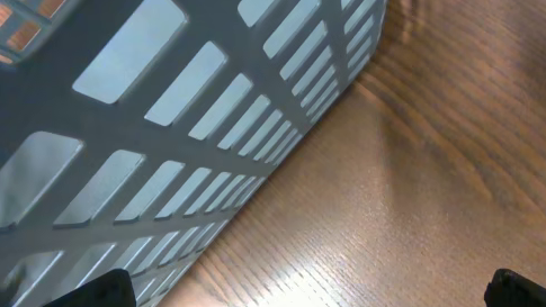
Find the depth of the point at (256, 242).
The range from the camera to the point at (256, 242) is 27.8 cm.
If I drew a straight line from the point at (369, 173) to the point at (191, 18), how long would it be?
The point at (191, 18) lies at a distance from the point at (369, 173) of about 20.7 cm.
Which is farther from the spot the photo was taken from, the point at (369, 173) or the point at (191, 18)?
Depth comparison of the point at (369, 173) and the point at (191, 18): the farther is the point at (369, 173).
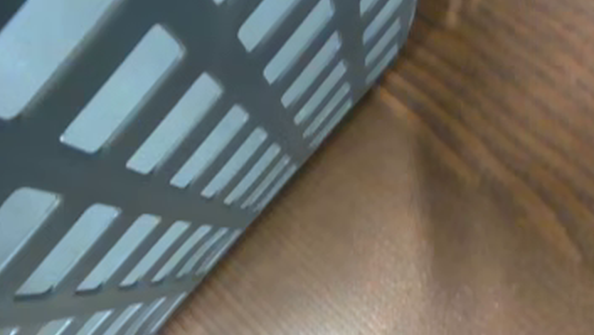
Find the depth of the point at (189, 21).
The range from the camera to the point at (189, 21) is 12.0 cm.
If I drew a straight line from the point at (197, 10) to the point at (394, 288), how long would it be?
The point at (394, 288) lies at a distance from the point at (197, 10) of about 18.0 cm.
Which is farther from the spot the photo was taken from, the point at (118, 47) or the point at (251, 305)?
Depth comparison of the point at (118, 47) and the point at (251, 305): the farther is the point at (251, 305).
